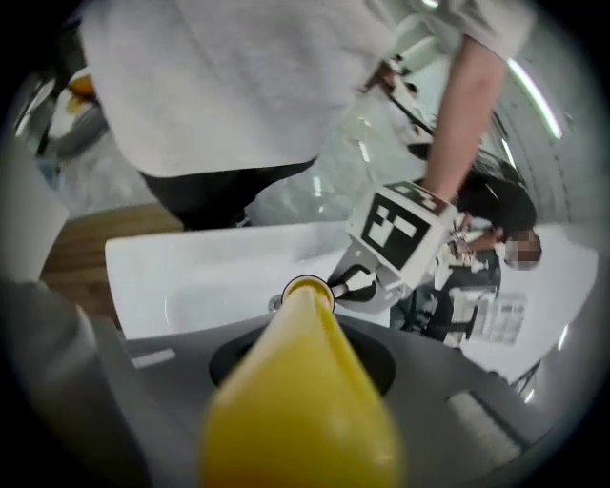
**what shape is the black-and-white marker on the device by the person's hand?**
Square

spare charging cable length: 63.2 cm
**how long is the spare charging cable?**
63.2 cm

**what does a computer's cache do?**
It keeps recently or frequently used data close at hand so it can be accessed faster.

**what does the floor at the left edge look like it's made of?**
Wood, or wood-look planks

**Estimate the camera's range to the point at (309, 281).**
About 19.8 cm

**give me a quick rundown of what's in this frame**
It's a fisheye indoor view with a long yellow object in the foreground, pointing toward a glossy white surface. Someone in a light top stands over it, with an arm reaching to a white device that has black-and-white square markers. Another person in dark clothes is in the background on the right.

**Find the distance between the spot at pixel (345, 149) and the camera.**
About 148.8 cm

